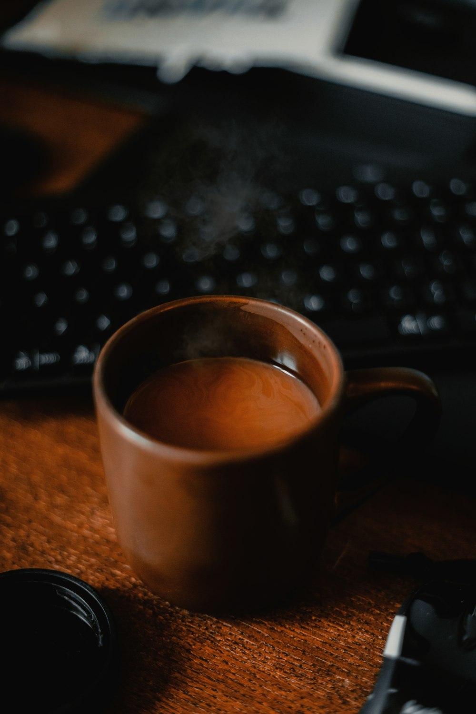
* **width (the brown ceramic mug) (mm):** 85
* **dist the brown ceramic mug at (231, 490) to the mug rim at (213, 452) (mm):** 14
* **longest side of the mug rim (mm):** 81
